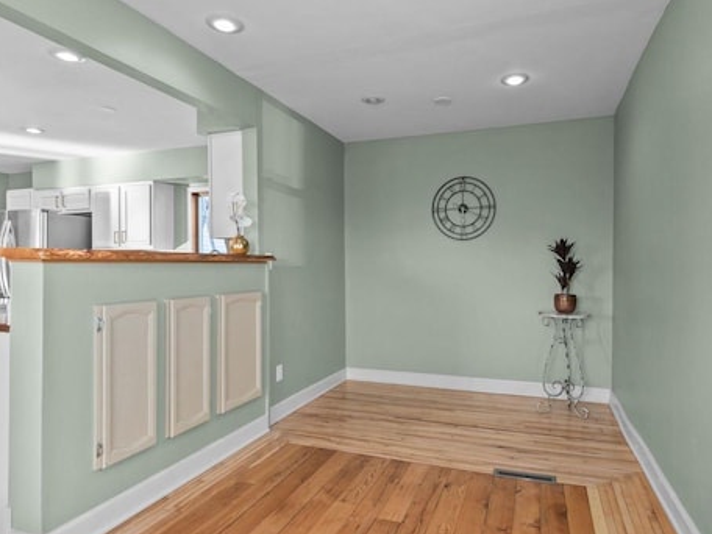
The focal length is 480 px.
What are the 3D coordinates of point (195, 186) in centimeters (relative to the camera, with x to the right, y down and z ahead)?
(-175, -89, 539)

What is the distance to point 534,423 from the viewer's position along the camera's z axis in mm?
3343

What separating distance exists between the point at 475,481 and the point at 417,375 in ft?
6.46

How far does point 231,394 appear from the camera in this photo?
296 cm

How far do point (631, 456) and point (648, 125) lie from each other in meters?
1.90

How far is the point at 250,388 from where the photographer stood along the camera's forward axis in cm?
314

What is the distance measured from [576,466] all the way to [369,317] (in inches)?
94.0

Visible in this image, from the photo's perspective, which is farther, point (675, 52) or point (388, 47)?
point (388, 47)

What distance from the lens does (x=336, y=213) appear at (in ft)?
14.9

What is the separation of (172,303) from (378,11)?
178cm

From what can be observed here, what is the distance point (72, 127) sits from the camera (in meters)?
4.36

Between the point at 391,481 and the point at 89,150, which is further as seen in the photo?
the point at 89,150

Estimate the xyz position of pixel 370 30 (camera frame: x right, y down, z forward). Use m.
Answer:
(0.08, -1.25, 2.50)

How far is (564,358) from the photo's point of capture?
3941 millimetres

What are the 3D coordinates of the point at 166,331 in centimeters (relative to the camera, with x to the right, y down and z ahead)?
(-94, 32, 247)

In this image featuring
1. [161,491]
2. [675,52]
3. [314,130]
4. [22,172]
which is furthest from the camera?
[22,172]

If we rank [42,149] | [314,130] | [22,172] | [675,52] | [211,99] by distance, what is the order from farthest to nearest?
[22,172] → [42,149] → [314,130] → [211,99] → [675,52]

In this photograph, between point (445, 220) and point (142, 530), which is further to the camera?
point (445, 220)

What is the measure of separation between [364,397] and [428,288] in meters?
1.14

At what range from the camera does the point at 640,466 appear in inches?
101

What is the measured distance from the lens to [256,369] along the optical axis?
321 cm

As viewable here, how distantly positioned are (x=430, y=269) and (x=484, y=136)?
1296 mm

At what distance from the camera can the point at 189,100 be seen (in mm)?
2764
